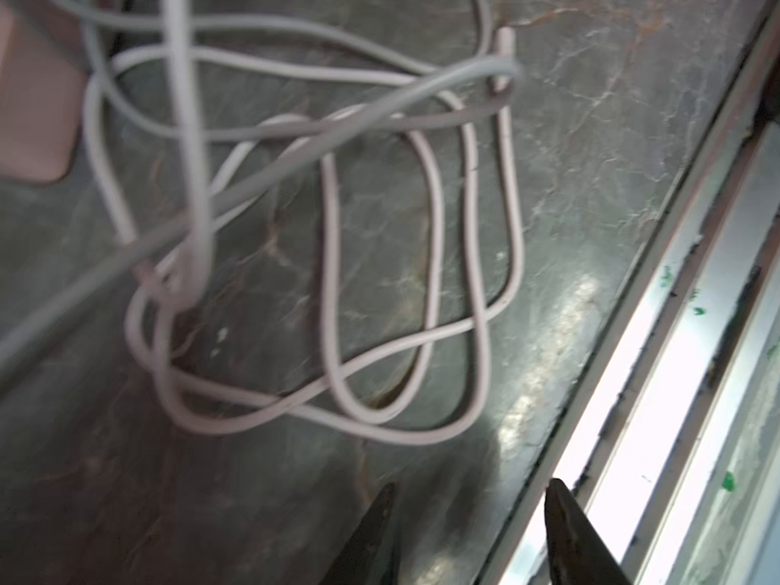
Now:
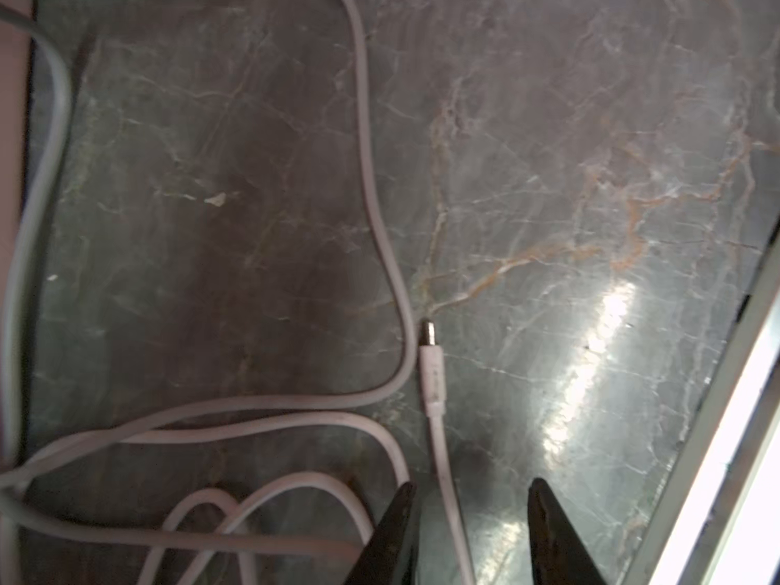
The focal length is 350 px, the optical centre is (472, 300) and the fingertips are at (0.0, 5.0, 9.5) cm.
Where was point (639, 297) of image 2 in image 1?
[657, 55]
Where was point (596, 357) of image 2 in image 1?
[624, 89]
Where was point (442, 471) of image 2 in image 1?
[505, 147]
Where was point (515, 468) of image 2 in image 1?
[558, 157]
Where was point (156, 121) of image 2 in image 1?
out of view
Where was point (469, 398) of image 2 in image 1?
[525, 98]
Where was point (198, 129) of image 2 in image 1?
out of view
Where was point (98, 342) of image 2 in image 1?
out of view
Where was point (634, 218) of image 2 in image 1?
[656, 0]
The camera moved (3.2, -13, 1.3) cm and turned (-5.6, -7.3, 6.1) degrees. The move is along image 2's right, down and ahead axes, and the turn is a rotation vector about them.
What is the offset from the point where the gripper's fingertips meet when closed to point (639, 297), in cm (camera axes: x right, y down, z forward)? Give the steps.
Same point in image 1: (657, 55)
Lens distortion: small
Corrected for the turn = (657, 55) rotated by (5.6, 7.3, -6.1) degrees = (703, -48)
Disparity in y = -48 - 297 = -345 px
Pixels from centre = -48 - 300 = -348 px
Depth = (focal length · move down - pixels from centre · move ahead) / disparity = (350 · (-13) - (-348) · 1.3) / (-345) = (-4550 - (-452.4)) / (-345) = -4097.6 / (-345) = 11.9 cm
Right of the camera = (x - centre x) · depth / focal length = (639 - 472) · 11.9 / 350 = 5.7 cm
Down from the camera = (y - centre y) · depth / focal length = (297 - 300) · 11.9 / 350 = -0.1 cm
Offset = (right, down, depth) - fingertips = (5.7, -0.1, 11.9) - (0.0, 5.0, 9.5) = (5.7, -5.1, 2.4) cm
Is that point where the fingertips would close? no
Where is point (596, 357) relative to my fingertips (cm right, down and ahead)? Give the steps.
Same point in image 1: (624, 89)
Lens distortion: small
Corrected for the turn = (624, 89) rotated by (5.6, 7.3, -6.1) degrees = (665, 3)
Disparity in y = 3 - 357 = -354 px
Pixels from centre = 3 - 300 = -297 px
Depth = (focal length · move down - pixels from centre · move ahead) / disparity = (350 · (-13) - (-297) · 1.3) / (-354) = (-4550 - (-386.1)) / (-354) = -4163.9 / (-354) = 11.8 cm
Right of the camera = (x - centre x) · depth / focal length = (596 - 472) · 11.8 / 350 = 4.2 cm
Down from the camera = (y - centre y) · depth / focal length = (357 - 300) · 11.8 / 350 = 1.9 cm
Offset = (right, down, depth) - fingertips = (4.2, 1.9, 11.8) - (0.0, 5.0, 9.5) = (4.2, -3.1, 2.3) cm
Is that point where the fingertips would close? no
